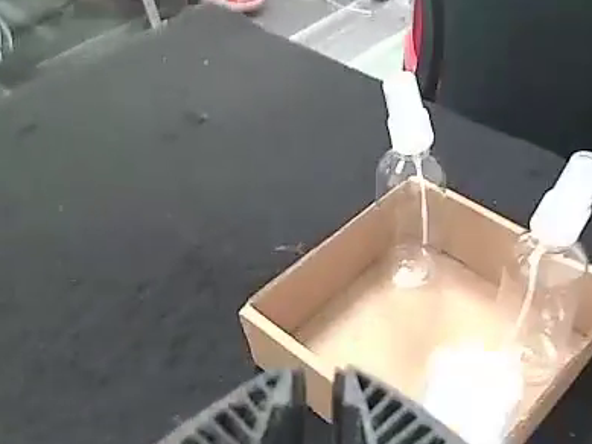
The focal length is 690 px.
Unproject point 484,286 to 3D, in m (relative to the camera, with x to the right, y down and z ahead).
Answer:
(0.115, 0.039, 0.411)

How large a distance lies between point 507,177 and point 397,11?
167.3cm

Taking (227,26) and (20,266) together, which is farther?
(227,26)

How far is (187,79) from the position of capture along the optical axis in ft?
2.050

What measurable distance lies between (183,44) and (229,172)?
194 millimetres

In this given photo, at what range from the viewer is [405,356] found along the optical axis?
1.269ft

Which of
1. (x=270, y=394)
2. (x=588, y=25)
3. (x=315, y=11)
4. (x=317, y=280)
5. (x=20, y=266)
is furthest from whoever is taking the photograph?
(x=315, y=11)

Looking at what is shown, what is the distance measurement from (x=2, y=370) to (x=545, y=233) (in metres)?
0.327

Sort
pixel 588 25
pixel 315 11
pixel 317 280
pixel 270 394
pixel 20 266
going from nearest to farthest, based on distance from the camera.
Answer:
1. pixel 270 394
2. pixel 317 280
3. pixel 20 266
4. pixel 588 25
5. pixel 315 11

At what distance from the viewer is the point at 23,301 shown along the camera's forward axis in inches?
18.34

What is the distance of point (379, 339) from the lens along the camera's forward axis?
398mm

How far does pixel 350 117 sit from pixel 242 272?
0.566 ft

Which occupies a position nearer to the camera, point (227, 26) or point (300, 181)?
point (300, 181)

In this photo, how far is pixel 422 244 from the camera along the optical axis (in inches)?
16.49

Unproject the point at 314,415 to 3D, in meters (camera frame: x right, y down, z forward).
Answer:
(0.010, 0.107, 0.372)

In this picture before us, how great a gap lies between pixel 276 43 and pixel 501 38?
0.218 m

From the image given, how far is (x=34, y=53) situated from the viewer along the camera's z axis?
2.143 m

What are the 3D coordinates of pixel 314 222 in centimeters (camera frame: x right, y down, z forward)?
(1.3, 0.1, 47.6)

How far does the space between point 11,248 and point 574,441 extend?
0.392 meters

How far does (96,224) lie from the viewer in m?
0.509

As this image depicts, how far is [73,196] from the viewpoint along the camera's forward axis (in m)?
0.534

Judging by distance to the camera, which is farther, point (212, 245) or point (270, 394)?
point (212, 245)

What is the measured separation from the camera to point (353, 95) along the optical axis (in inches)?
22.60
